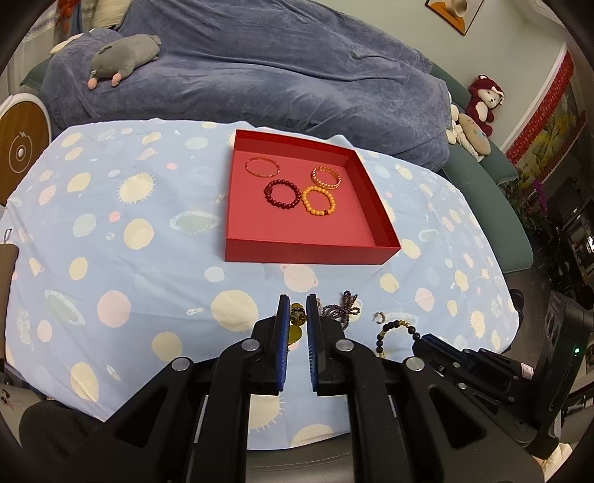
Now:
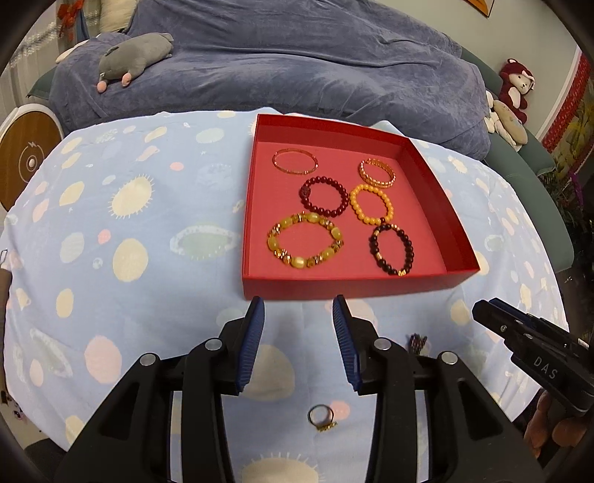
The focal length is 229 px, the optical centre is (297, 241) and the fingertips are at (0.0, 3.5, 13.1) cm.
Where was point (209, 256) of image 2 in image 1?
[199, 231]
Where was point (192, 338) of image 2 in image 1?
[189, 287]
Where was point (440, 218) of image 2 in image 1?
[374, 212]
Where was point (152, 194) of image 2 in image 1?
[153, 186]
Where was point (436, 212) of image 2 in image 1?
[371, 208]
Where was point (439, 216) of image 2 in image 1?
[372, 211]
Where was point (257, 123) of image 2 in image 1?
[236, 137]
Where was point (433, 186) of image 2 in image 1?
[369, 189]
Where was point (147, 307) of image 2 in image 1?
[153, 266]
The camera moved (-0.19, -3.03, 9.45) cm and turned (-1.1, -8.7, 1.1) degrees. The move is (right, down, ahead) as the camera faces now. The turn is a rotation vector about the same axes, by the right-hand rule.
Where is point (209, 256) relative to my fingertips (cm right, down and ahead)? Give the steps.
Same point in image 1: (199, 231)
Lens distortion: too large to triangulate
Depth by eye ≈ 20.5 cm
Right of the camera ≈ -8.4 cm
Down from the camera ≈ 1.4 cm
Offset = (right, down, depth) - fingertips = (-8.4, 1.4, 20.5) - (0.0, 3.5, 13.1) = (-8.4, -2.1, 7.4) cm
Between the fingers? no
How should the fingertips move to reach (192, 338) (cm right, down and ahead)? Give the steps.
Same point in image 1: (189, 287)
Lens distortion: too large to triangulate
Depth by eye ≈ 16.1 cm
Right of the camera ≈ -8.6 cm
Down from the camera ≈ 7.9 cm
Offset = (right, down, depth) - fingertips = (-8.6, 7.9, 16.1) - (0.0, 3.5, 13.1) = (-8.6, 4.4, 3.0) cm
Between the fingers? no
